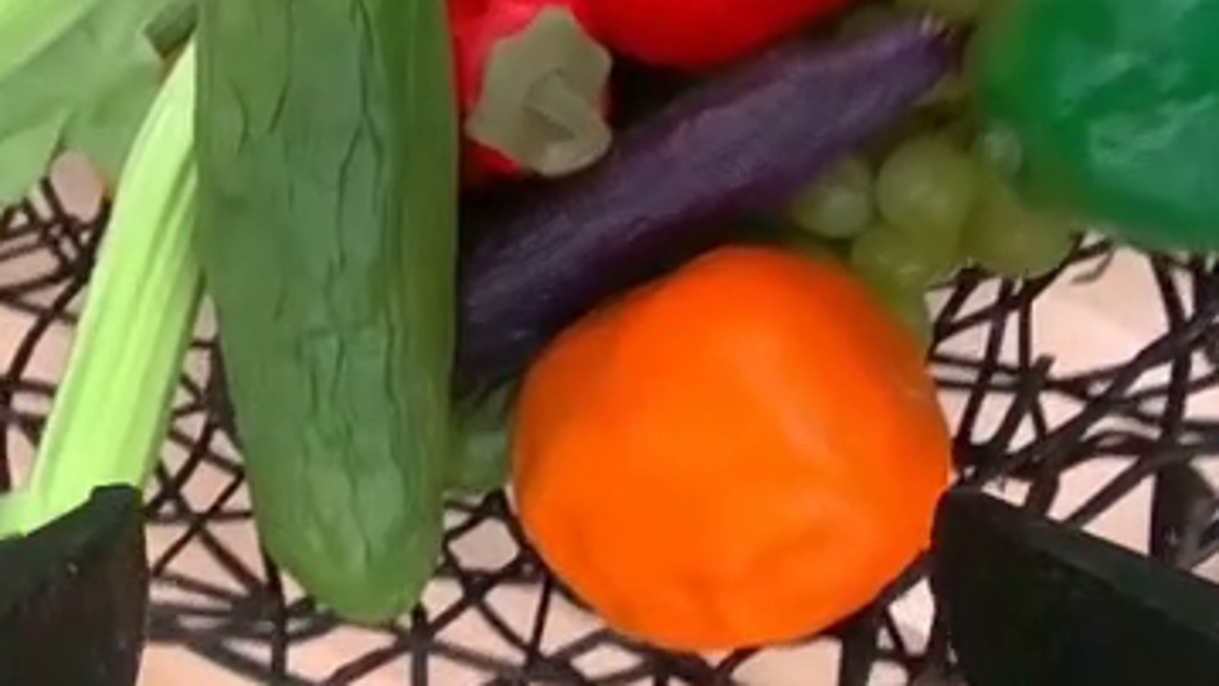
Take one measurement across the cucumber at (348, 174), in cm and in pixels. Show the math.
Actual size ≈ 4.0 cm
Endpoints: (198, 174), (456, 174)
Apparent size = 456 - 198 = 258 px
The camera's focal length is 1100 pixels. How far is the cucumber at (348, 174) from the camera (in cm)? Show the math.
Depth = focal length × actual size / apparent size = 1100 × 4.0 / 258 = 17.1 cm
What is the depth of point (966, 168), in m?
0.200
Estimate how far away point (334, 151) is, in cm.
15.8
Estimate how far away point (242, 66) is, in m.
0.156
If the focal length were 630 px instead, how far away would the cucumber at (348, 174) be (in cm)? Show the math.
Depth = focal length × actual size / apparent size = 630 × 4.0 / 258 = 9.8 cm
